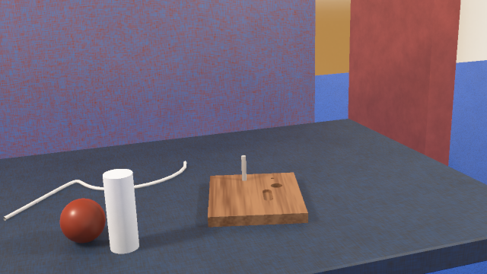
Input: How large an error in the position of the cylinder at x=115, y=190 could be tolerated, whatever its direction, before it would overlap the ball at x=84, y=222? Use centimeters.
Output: About 1.1 centimetres
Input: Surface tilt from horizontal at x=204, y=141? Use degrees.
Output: About 0°
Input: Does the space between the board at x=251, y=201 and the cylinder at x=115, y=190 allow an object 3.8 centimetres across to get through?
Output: Yes
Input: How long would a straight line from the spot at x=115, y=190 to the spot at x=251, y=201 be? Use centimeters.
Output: About 18.2 centimetres
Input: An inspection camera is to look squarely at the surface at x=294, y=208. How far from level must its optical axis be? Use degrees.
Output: About 90°
